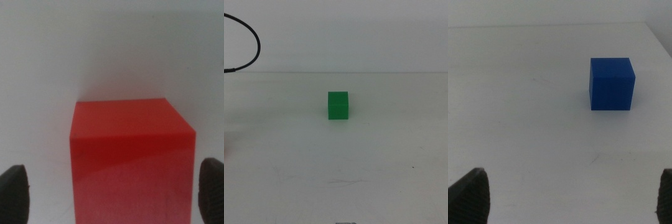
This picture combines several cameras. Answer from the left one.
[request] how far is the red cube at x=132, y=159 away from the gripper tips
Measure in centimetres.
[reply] 1.4 centimetres
